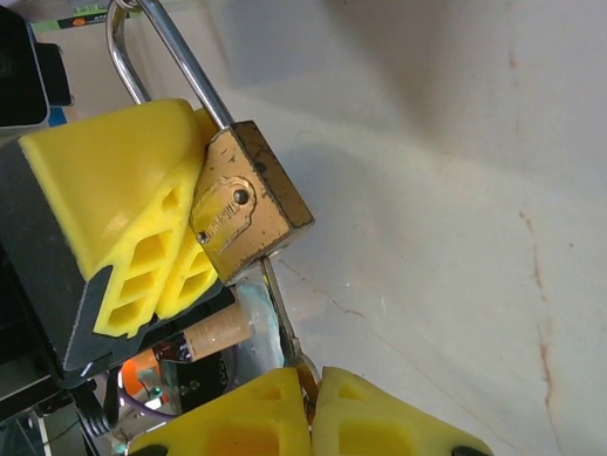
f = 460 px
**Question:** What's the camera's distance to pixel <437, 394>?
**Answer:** About 12.2 centimetres.

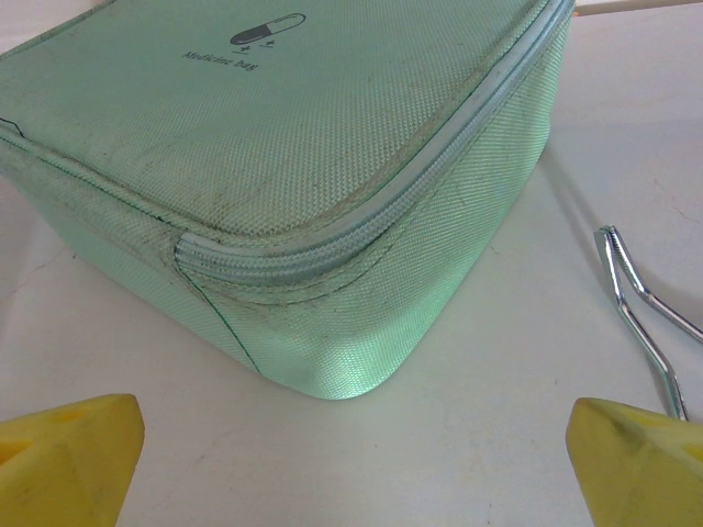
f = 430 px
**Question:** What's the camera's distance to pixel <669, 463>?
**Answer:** About 6.6 centimetres.

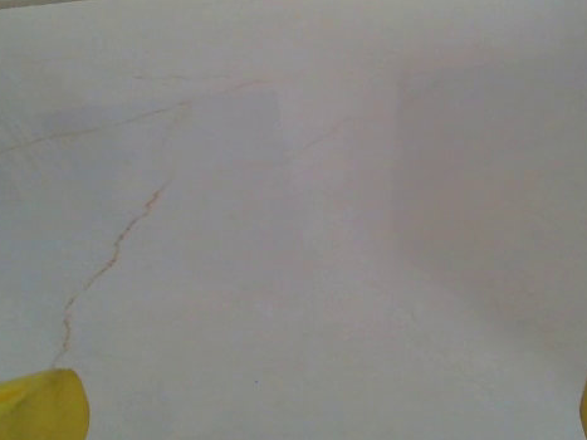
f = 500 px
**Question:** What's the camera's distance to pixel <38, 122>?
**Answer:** About 29.2 centimetres.

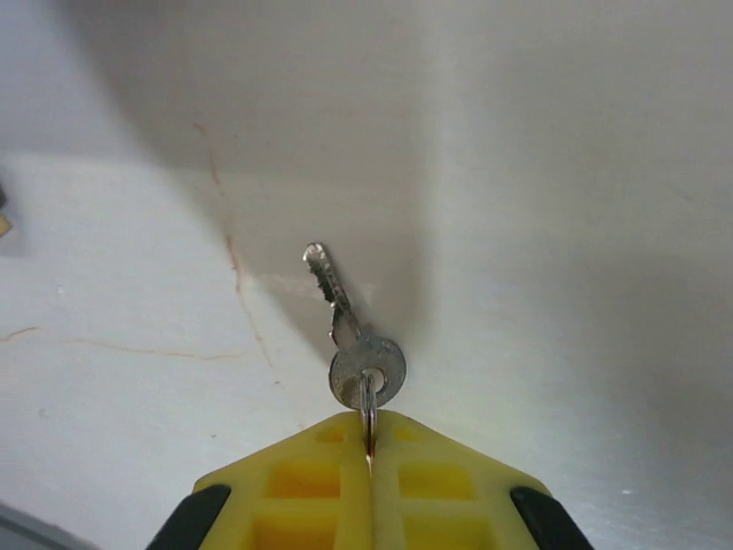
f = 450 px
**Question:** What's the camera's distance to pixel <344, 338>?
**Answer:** About 9.5 centimetres.

